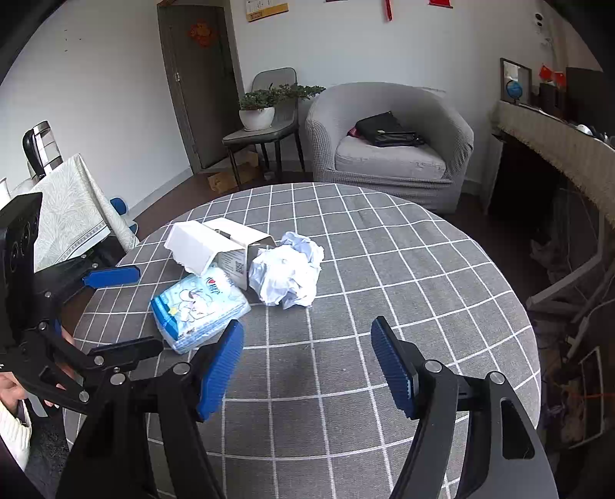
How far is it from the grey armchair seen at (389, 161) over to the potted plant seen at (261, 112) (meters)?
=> 0.822 m
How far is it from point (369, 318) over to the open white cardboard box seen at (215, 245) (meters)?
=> 0.132 m
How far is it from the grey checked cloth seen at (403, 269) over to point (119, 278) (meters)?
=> 0.267 m
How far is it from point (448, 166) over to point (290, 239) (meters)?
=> 0.928 m
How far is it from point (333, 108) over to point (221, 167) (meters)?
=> 1.628 m
